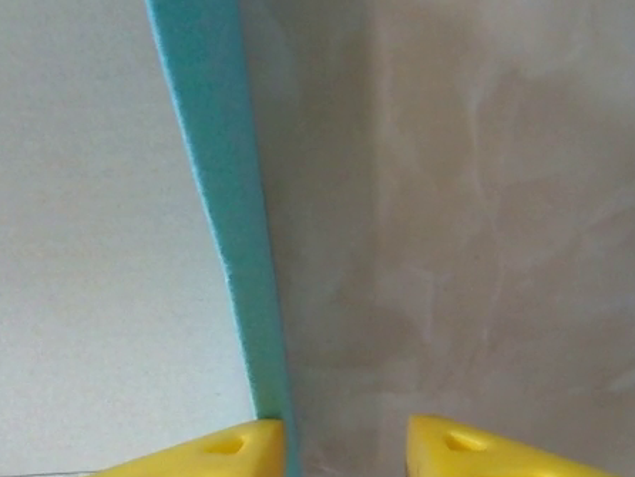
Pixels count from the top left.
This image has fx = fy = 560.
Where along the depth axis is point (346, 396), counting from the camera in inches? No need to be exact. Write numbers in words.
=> Five inches.
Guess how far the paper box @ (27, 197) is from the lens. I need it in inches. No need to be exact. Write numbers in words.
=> Four inches.
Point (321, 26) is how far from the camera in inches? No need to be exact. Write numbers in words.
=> Three inches.
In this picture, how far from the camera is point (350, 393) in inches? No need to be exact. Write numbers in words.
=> Five inches.
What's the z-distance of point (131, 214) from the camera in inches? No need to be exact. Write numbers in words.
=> Four inches.
